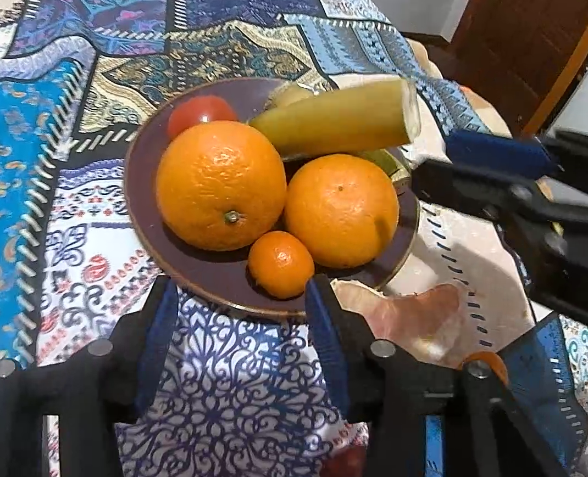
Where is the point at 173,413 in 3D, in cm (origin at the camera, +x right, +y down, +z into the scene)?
(-5.4, 8.7, 14.2)

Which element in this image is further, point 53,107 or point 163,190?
point 53,107

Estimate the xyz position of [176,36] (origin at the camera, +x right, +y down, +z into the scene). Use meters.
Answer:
(-0.128, -0.227, 0.315)

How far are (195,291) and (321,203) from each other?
0.250 ft

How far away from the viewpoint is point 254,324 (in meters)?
0.176

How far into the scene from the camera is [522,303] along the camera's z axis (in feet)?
0.742

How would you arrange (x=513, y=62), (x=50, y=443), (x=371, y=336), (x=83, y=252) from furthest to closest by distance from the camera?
(x=513, y=62), (x=83, y=252), (x=50, y=443), (x=371, y=336)

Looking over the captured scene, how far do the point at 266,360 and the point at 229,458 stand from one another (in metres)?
0.055

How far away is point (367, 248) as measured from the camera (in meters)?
0.176

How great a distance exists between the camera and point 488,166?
14.1 cm

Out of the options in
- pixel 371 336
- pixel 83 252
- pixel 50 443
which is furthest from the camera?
pixel 83 252

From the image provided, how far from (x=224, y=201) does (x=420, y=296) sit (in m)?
0.124

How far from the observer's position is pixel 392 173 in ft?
0.666

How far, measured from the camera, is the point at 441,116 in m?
0.314

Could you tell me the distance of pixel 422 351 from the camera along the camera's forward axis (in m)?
0.168

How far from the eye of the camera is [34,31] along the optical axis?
233 mm

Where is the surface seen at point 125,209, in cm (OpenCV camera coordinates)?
(-10.1, -1.6, 18.4)

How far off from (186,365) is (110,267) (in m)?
0.068

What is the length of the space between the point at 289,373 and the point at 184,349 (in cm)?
5.5

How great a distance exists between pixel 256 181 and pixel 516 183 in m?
0.110

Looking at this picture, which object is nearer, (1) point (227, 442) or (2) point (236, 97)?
(1) point (227, 442)

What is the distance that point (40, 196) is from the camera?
168 mm

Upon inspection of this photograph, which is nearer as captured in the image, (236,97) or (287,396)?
(287,396)
